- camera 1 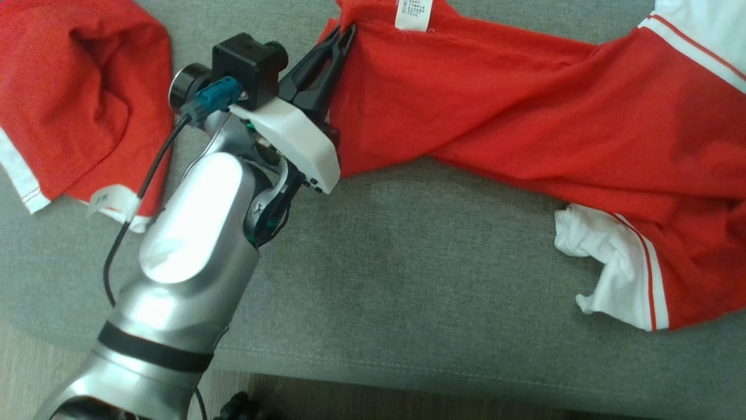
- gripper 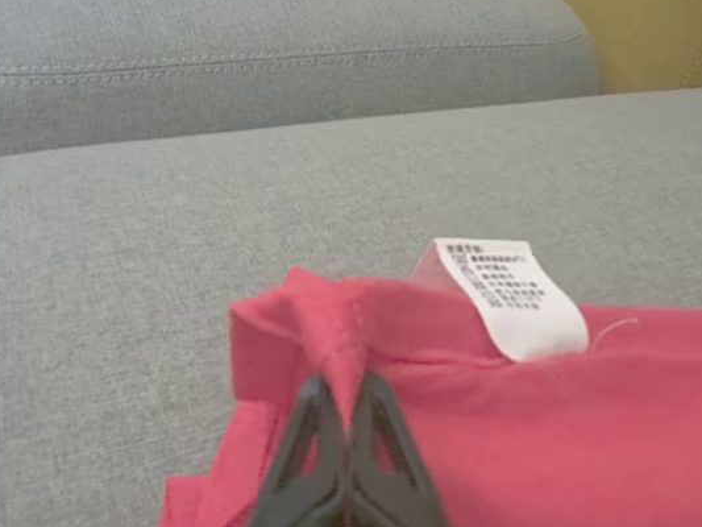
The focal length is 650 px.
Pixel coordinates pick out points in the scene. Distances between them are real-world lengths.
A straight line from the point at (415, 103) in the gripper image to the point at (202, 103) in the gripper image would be 0.160 m long.
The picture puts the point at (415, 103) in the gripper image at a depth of 0.496 m.
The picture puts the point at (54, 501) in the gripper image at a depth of 0.141 m.
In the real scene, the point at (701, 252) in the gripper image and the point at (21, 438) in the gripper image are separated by 0.240 m, point to point.
